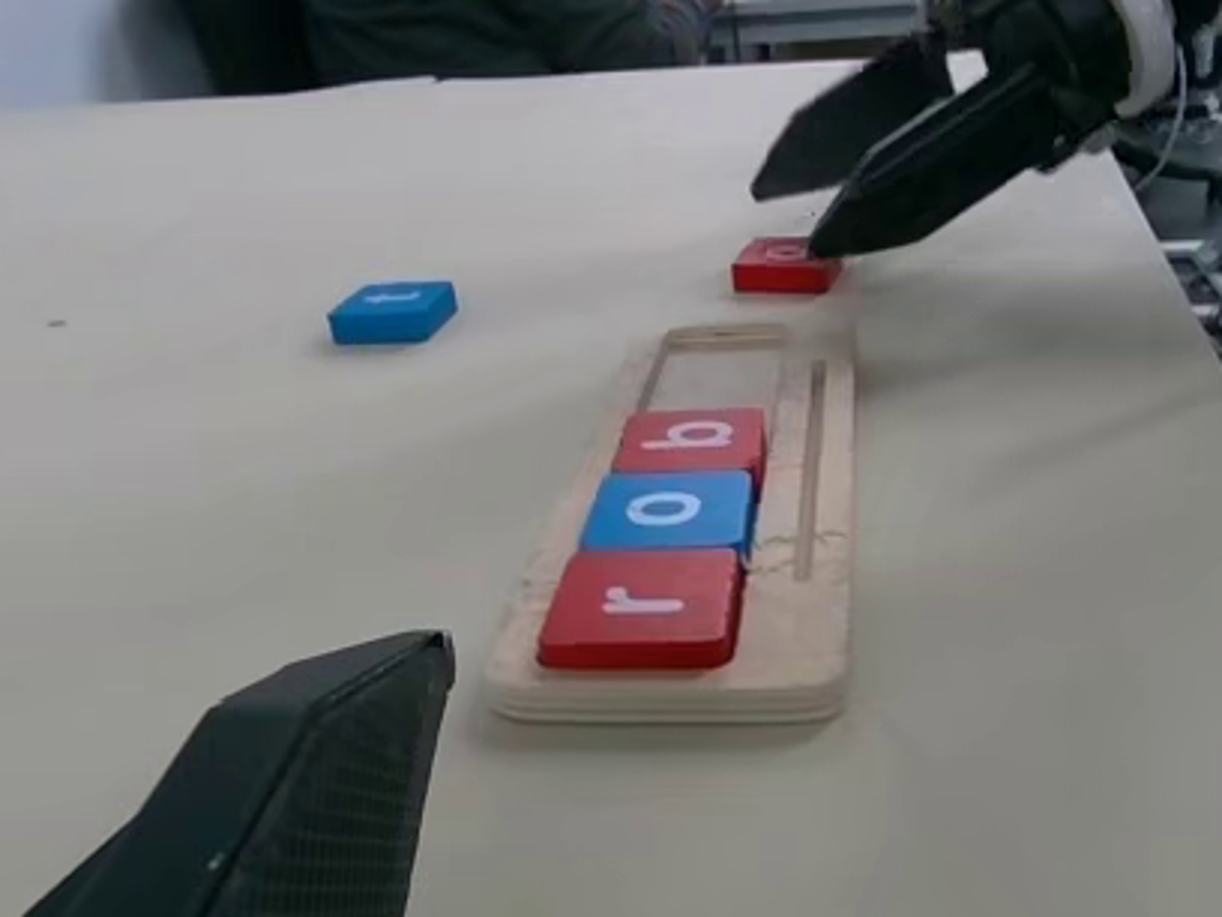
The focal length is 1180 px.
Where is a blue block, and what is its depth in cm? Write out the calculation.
Location: (390, 313)
Opposite edges: (330, 313), (456, 313)
Size in pixels = 456 - 330 = 126 px
Actual size ≈ 3.7 cm
Distance from the camera = focal length · actual size / size in pixels = 1180 · 3.7 / 126 = 34.7 cm
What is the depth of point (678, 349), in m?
0.320
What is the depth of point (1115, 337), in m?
0.312
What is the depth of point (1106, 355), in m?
0.304
